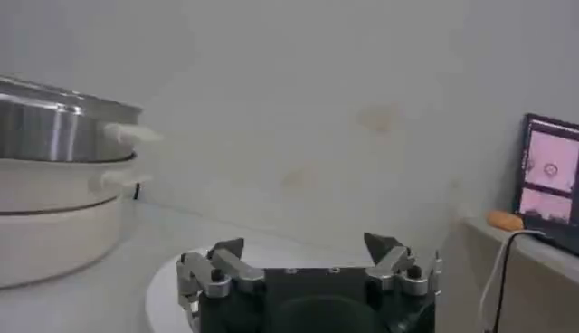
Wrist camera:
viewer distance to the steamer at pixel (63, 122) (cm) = 31
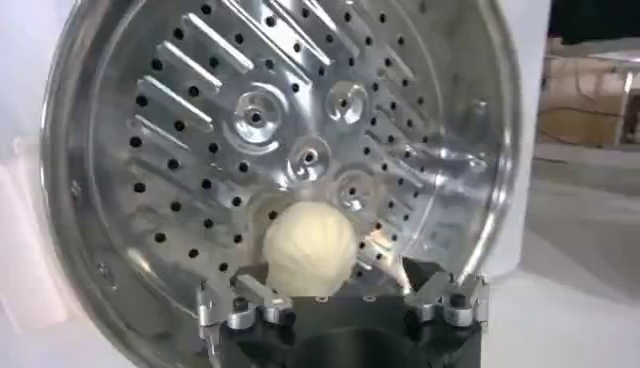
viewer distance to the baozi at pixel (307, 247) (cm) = 22
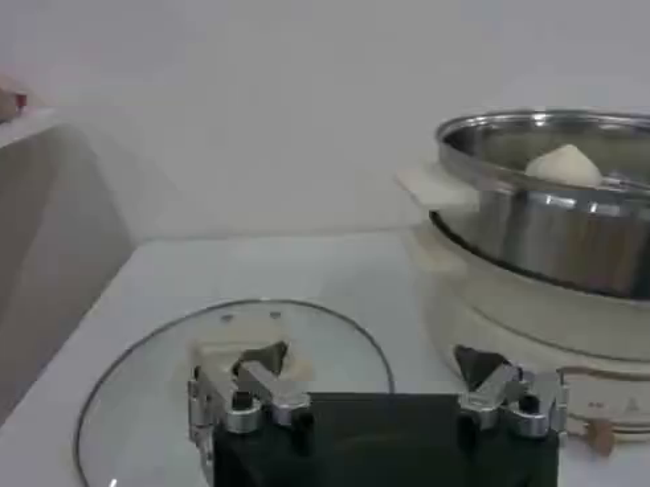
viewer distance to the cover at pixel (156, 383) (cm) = 43
